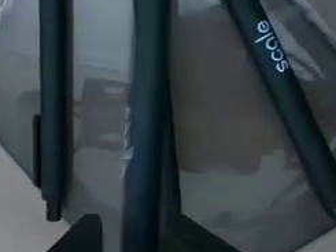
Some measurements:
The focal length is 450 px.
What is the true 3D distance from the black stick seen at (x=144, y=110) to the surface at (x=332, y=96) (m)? Estimated: 0.066 metres.
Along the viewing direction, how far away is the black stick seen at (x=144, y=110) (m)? It's roughly 0.156 metres from the lens.
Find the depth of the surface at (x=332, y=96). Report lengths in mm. Maybe 170 millimetres.
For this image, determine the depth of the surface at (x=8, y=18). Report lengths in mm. It's 170 millimetres away.
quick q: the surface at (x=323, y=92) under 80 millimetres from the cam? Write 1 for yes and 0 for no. 0
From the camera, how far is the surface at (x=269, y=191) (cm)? Maybe 17.7 centimetres.
